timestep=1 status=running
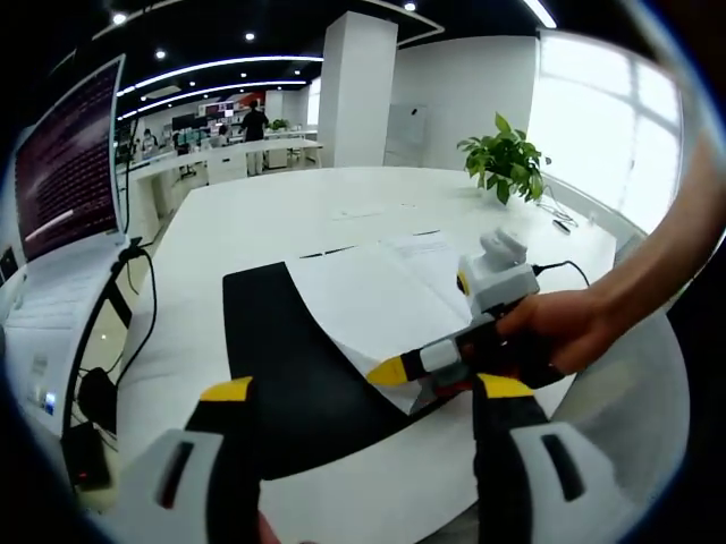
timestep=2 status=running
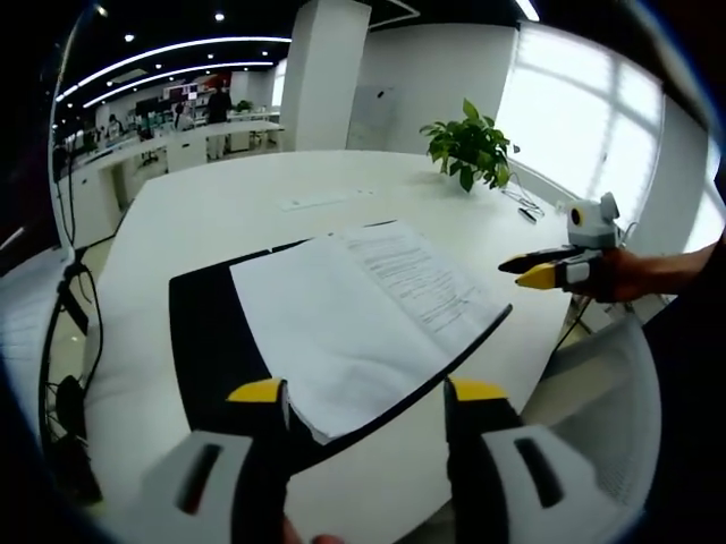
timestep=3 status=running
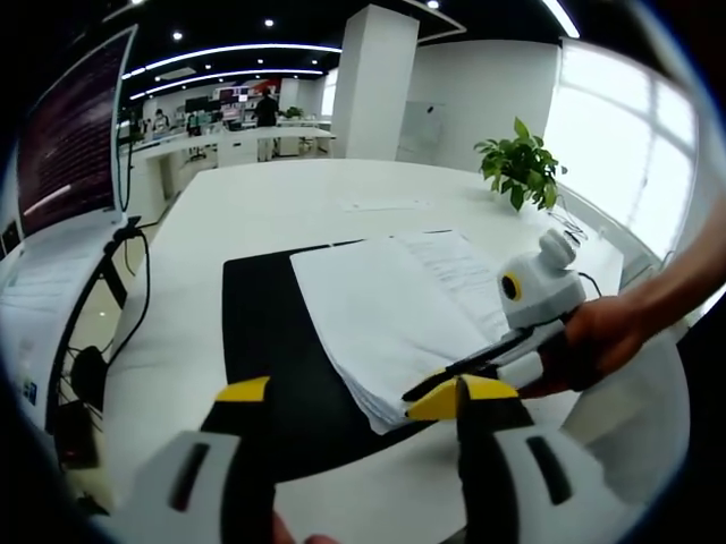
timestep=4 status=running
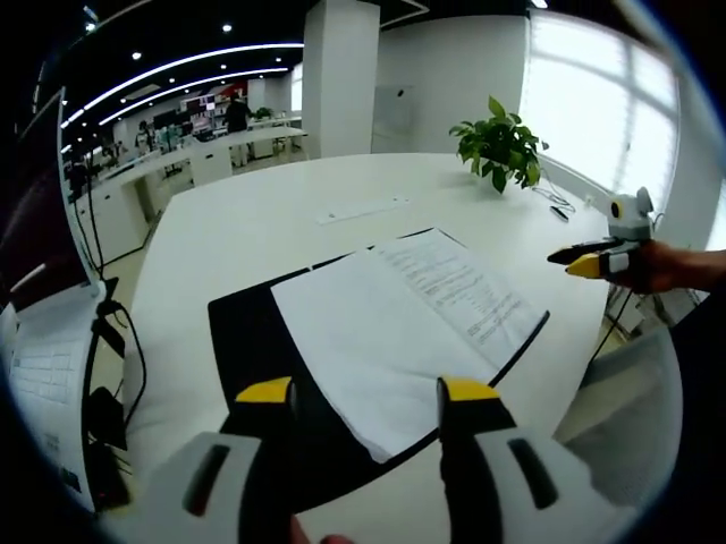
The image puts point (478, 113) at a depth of 201 cm.
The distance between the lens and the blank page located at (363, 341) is 29 cm.
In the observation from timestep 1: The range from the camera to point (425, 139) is 290 cm.
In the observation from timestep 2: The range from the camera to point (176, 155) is 144 cm.
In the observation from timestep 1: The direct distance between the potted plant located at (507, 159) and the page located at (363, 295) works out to 84 cm.
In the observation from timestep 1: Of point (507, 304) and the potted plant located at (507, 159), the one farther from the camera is the potted plant located at (507, 159).
